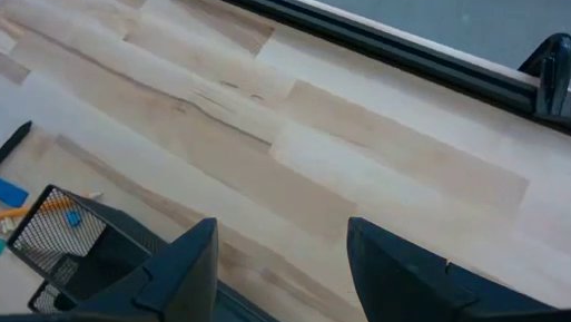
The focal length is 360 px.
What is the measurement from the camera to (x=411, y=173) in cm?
33.3

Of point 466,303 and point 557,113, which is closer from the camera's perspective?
point 466,303

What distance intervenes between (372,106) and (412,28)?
1285 millimetres

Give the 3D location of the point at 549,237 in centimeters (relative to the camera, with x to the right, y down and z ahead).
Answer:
(21.0, 6.1, 30.3)

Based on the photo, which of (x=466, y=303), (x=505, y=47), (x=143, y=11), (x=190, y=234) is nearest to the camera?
(x=466, y=303)

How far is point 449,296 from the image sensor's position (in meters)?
0.066

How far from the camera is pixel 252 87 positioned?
1.251 ft

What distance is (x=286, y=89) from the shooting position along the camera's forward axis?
0.376 m

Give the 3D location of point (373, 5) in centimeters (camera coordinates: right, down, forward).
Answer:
(35.8, -64.3, 154.6)

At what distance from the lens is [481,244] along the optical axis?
1.005 feet

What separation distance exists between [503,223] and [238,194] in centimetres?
22.6

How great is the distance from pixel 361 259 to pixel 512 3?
1.744 m

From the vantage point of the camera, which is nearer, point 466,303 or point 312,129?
point 466,303

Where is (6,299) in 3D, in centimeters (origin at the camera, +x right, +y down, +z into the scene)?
(-27.3, 13.4, 32.6)

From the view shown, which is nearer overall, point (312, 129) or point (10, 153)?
point (312, 129)

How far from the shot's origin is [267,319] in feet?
0.978

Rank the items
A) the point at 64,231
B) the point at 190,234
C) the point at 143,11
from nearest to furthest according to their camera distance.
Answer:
the point at 190,234 < the point at 64,231 < the point at 143,11

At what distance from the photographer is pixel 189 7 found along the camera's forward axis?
16.91 inches

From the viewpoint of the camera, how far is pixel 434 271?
7.5cm

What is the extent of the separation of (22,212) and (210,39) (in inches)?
10.78

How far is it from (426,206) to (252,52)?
23.5 cm

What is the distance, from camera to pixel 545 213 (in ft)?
1.018

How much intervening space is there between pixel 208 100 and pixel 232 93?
0.026m
